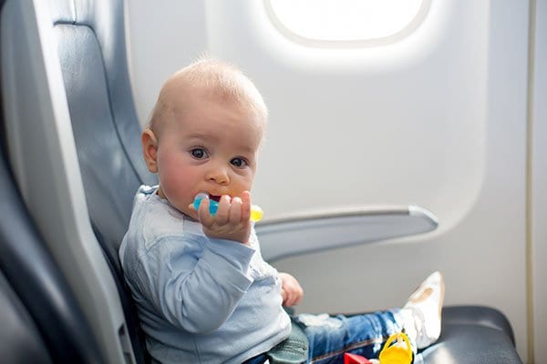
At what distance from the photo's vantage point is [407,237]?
5.24 feet

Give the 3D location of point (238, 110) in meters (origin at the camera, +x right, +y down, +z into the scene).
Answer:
(-0.05, -0.11, 1.01)

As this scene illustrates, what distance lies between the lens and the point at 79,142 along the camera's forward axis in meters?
1.04

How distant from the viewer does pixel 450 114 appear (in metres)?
1.57

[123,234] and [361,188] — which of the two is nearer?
[123,234]

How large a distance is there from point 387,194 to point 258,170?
0.31 meters

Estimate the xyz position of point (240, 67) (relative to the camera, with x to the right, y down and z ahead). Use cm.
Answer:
(-7, -26, 154)

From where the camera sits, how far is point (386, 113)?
5.14 ft

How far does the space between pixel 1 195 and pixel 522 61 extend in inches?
47.2

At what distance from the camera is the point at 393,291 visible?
5.37ft

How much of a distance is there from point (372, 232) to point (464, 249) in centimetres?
28

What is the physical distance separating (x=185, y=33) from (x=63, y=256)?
2.70 ft

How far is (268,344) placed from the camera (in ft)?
3.49

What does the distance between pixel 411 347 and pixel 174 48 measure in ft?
2.72

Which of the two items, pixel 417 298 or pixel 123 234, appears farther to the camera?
pixel 417 298

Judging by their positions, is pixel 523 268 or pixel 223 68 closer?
pixel 223 68

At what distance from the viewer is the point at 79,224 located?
84 cm

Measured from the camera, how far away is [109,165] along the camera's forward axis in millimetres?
1162

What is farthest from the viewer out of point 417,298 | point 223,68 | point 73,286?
point 417,298

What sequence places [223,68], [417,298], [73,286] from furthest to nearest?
[417,298] > [223,68] > [73,286]

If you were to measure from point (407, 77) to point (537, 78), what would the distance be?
29cm

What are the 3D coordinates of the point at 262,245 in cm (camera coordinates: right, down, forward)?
(-2, 14, 147)

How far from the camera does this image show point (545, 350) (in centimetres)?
164
